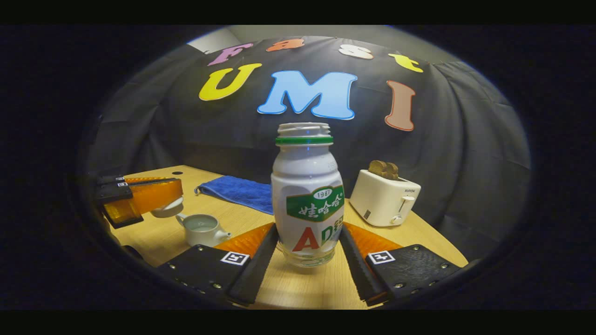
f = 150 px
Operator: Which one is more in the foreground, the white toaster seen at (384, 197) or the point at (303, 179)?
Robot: point at (303, 179)
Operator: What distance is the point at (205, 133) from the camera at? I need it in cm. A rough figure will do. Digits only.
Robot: 62
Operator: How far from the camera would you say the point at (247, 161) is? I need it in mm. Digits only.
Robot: 620
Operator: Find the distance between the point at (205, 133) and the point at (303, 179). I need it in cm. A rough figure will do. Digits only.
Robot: 73
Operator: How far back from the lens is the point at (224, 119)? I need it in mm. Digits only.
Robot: 580
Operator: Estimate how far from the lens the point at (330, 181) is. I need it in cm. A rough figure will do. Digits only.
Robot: 10
